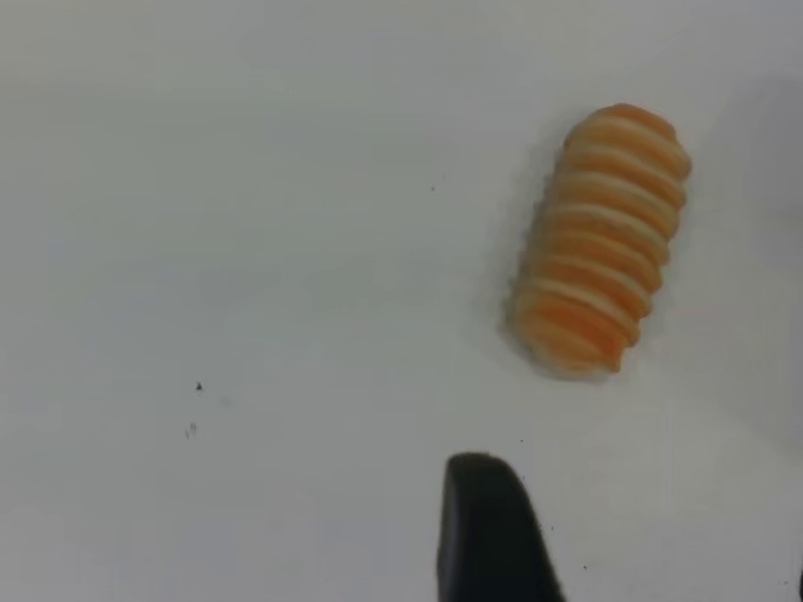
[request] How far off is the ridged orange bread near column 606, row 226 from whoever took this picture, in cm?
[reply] 48.4cm
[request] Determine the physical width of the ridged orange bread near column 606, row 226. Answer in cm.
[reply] 6.0cm
